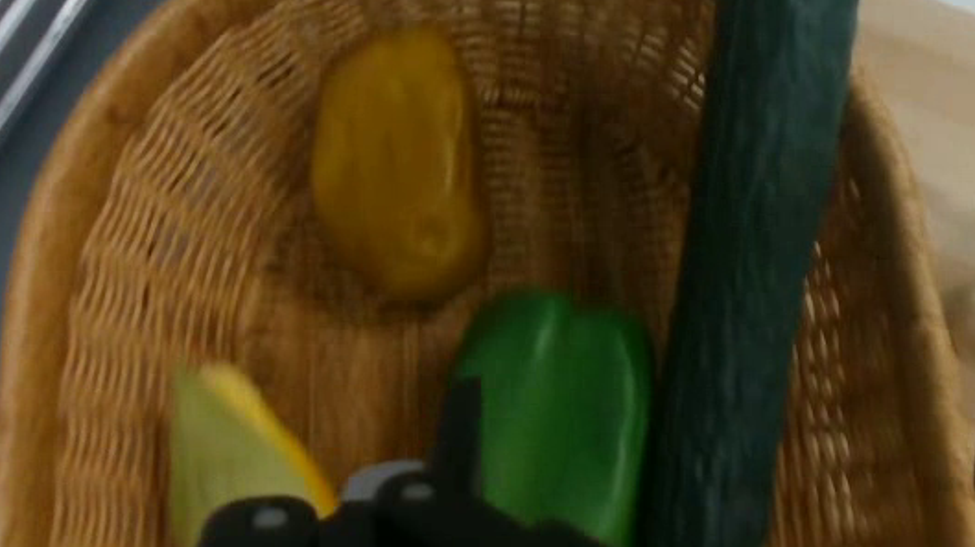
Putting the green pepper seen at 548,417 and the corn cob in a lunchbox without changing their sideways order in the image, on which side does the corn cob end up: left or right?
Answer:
left
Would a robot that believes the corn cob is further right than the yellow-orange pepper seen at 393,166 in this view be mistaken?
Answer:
yes
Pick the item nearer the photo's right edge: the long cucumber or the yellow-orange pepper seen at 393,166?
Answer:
the long cucumber
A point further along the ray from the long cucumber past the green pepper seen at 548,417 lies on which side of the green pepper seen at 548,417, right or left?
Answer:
left
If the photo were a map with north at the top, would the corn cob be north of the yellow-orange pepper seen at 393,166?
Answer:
no
